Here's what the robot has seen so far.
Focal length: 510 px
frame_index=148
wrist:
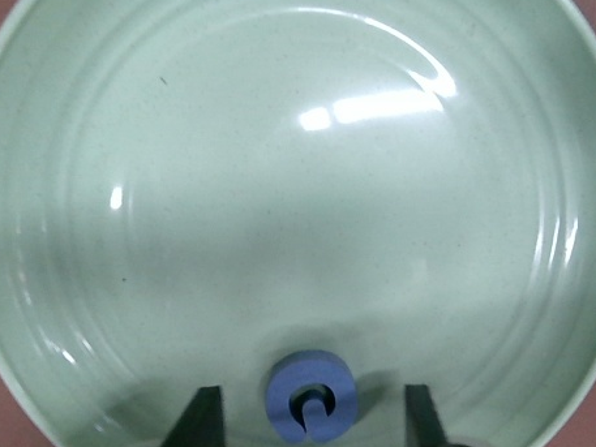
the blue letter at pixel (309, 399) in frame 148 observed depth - 168 millimetres.
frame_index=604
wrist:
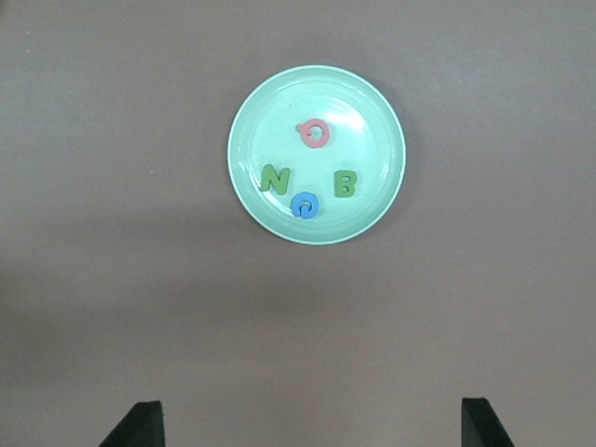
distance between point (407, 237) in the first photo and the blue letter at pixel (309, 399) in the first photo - 63 millimetres.
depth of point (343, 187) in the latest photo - 584 millimetres.
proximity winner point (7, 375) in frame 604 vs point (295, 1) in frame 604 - Point (295, 1) in frame 604.
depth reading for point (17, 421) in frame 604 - 693 millimetres.
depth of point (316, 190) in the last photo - 590 millimetres.
